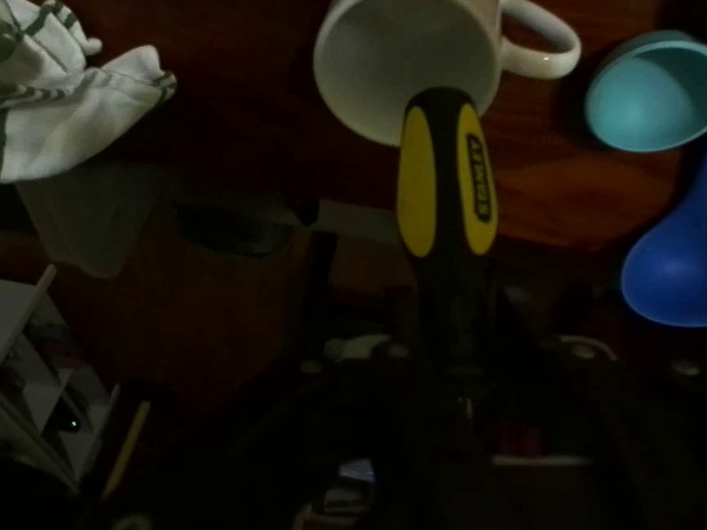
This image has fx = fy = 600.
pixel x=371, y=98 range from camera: 0.3 m
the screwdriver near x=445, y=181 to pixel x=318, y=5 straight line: 0.2 m
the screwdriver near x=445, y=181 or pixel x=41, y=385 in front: the screwdriver near x=445, y=181
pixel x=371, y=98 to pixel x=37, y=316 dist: 2.8 m
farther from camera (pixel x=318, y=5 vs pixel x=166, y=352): pixel x=166, y=352
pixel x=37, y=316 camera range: 2.7 m
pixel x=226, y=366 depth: 3.0 m
